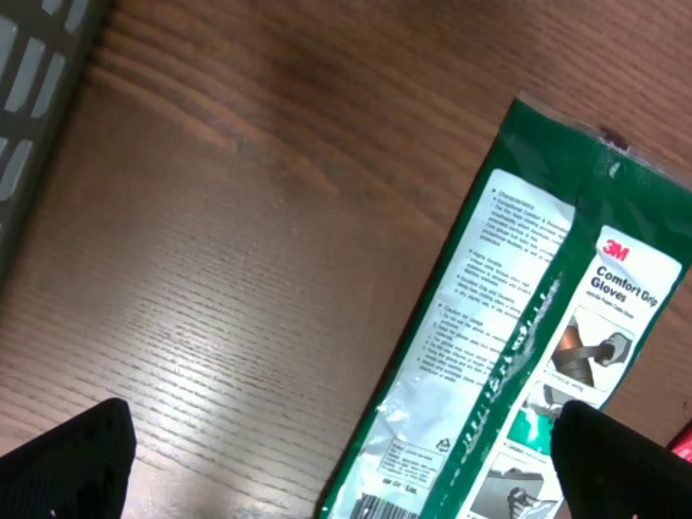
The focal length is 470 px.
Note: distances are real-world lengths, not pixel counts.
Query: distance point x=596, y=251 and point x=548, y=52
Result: Roughly 111 mm in a straight line.
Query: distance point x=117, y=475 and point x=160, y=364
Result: Roughly 169 mm in a straight line.
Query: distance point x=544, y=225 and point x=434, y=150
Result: Roughly 71 mm in a straight line.
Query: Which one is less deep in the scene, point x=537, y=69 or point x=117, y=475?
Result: Point x=117, y=475 is closer.
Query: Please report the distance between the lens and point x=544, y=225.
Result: Looks like 253 mm.
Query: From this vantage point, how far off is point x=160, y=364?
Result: 249 mm, roughly.
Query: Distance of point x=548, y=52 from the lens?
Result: That's 254 mm.
